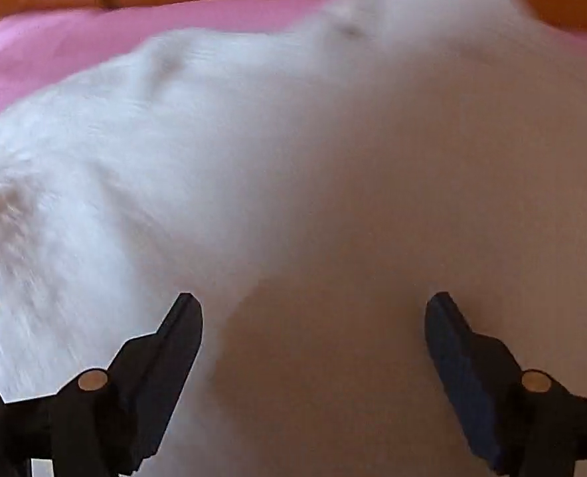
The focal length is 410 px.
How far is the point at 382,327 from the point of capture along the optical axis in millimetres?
132

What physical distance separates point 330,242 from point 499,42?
14.7 centimetres

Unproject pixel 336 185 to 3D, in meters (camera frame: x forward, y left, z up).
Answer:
(0.164, -0.017, 0.021)

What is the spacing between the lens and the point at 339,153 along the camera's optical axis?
0.564 feet

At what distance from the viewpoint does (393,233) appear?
0.486 ft

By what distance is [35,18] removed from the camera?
1.460 ft

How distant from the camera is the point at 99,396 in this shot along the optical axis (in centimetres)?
7.9

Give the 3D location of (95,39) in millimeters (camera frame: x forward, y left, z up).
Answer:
(346, 205, 197)

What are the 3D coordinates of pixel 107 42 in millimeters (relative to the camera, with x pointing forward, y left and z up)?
(333, 183, 185)

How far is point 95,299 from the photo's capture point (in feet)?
0.528

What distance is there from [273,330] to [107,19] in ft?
1.355

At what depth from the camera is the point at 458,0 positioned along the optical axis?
18.9cm

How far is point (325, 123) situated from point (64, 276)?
144 mm

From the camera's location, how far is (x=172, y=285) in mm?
156

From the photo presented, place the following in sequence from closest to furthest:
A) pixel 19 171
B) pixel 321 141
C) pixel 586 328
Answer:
1. pixel 586 328
2. pixel 321 141
3. pixel 19 171

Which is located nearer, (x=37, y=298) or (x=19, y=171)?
(x=37, y=298)

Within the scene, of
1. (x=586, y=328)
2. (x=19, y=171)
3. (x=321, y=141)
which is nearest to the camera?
(x=586, y=328)

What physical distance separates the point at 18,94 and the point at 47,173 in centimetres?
20.0

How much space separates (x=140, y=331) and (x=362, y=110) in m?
0.137

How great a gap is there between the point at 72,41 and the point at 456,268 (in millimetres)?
440

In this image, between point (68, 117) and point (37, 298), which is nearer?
point (37, 298)

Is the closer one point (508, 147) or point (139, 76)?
point (508, 147)

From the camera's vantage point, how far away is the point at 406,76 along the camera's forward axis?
0.190 m
